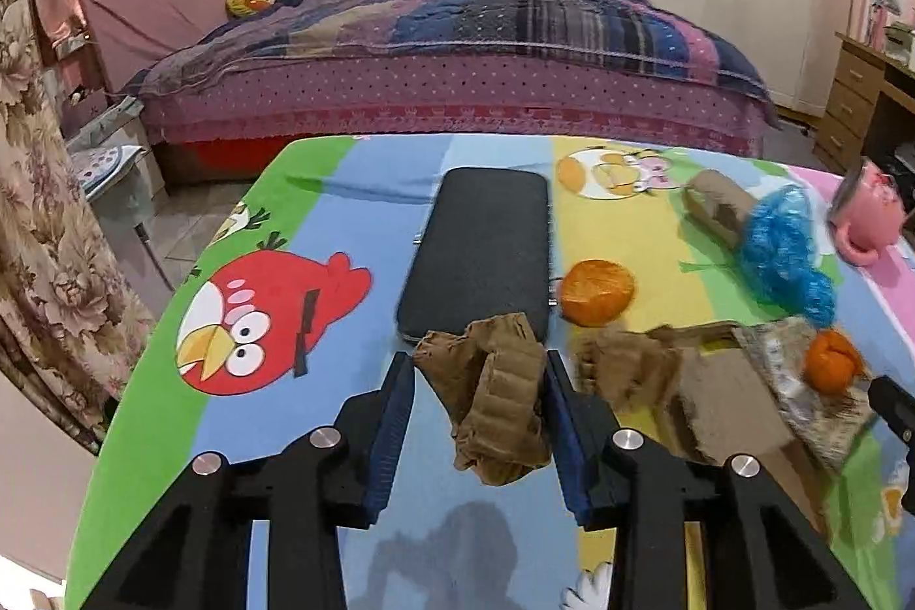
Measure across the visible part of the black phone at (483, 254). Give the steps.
Real size ≈ 7.8 cm
Opposite edges: (415, 254), (548, 254)
Size in pixels = 548 - 415 = 133 px
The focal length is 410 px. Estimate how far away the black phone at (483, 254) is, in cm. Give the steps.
Depth = focal length × real size / size in pixels = 410 × 7.8 / 133 = 24.0 cm
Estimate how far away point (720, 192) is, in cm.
24.6
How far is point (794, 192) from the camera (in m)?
0.208
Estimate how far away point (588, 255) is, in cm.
25.4
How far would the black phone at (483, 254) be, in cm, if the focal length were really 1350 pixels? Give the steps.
Depth = focal length × real size / size in pixels = 1350 × 7.8 / 133 = 79.2 cm
